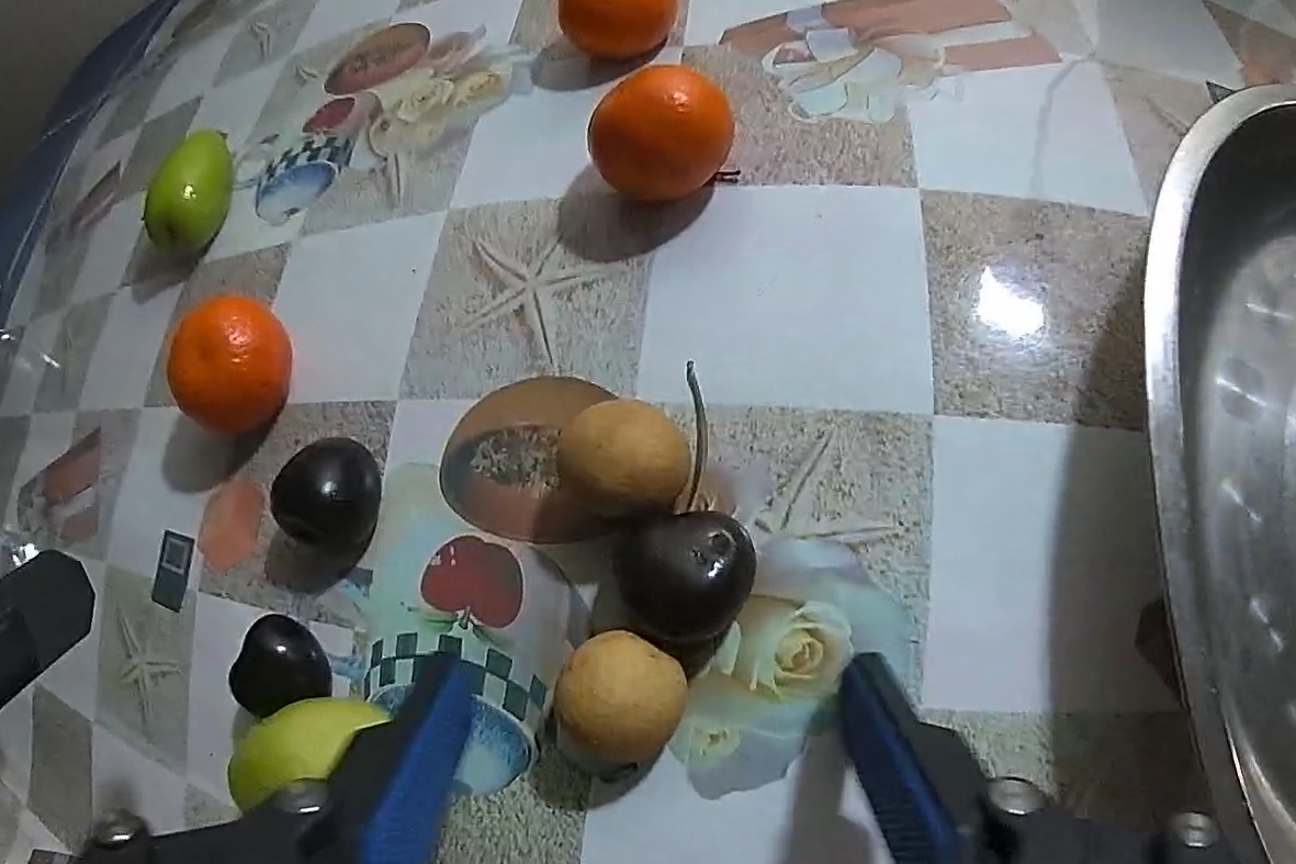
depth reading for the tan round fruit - 117 millimeters
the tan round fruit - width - 23 millimeters
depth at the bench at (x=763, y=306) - 151 millimeters
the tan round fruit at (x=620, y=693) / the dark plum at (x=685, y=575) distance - 24 millimeters
